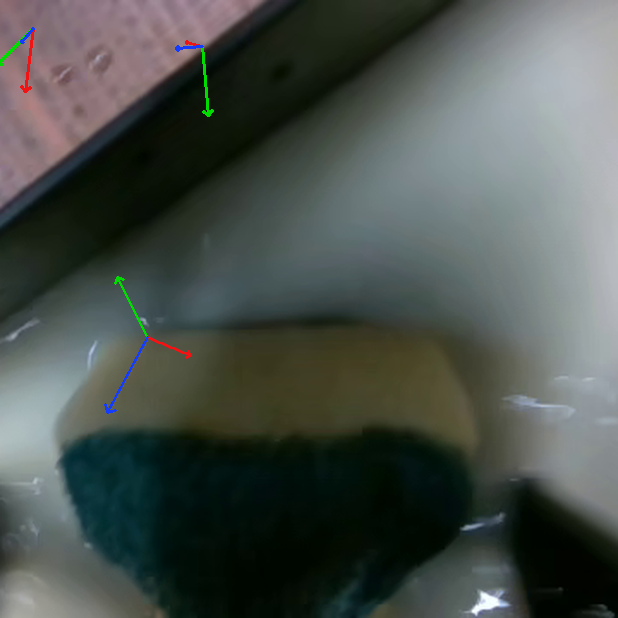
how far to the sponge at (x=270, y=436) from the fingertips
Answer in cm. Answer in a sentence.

The sponge at (x=270, y=436) lies roughly 3.3 cm from the fingertips.

